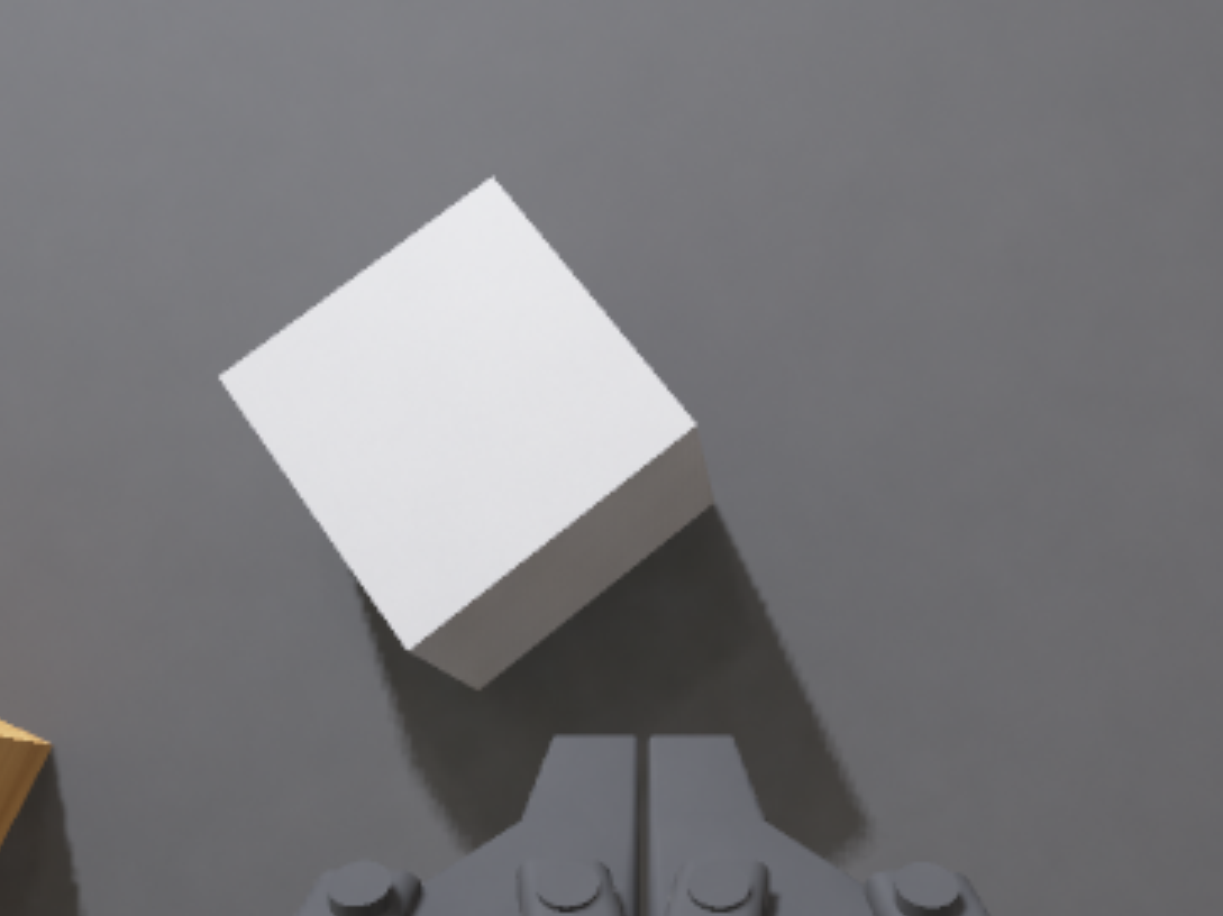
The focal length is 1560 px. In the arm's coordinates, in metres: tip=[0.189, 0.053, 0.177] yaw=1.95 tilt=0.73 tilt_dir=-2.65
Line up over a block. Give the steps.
Block: pixel (476, 436)
Going straight down, the gripper lands at: (703, 851)
Error right in the image: about -0.027 m
Error up in the image: about 0.049 m
Image right, in the arm's axes = (cos(yaw), sin(yaw)) = (cos(1.95), sin(1.95)) = (-0.370, 0.929)
Image up, in the arm's axes = (-sin(yaw), cos(yaw)) = (-0.929, -0.370)
Move = error right * image right + error up * image up = -0.027 * (-0.370, 0.929) + 0.049 * (-0.929, -0.370) = (-0.036, -0.043) m
Goal = tip + move = (0.189, 0.053) + (-0.036, -0.043) = (0.153, 0.010) m
Distance to move = sqrt((-0.036)^2 + (-0.043)^2) = 0.056 m
Lined up before moving (within 0.02 m)? 0.056 >= 0.02, so no
